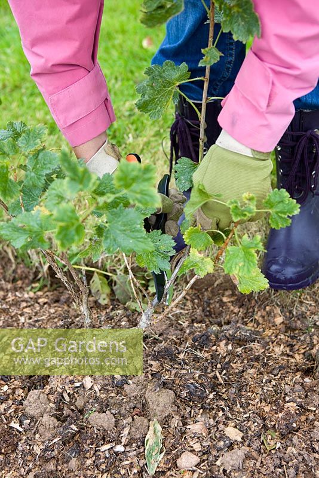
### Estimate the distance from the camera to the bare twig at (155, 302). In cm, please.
103.2

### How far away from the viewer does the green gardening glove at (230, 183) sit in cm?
93.6

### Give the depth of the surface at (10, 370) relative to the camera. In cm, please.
104.9

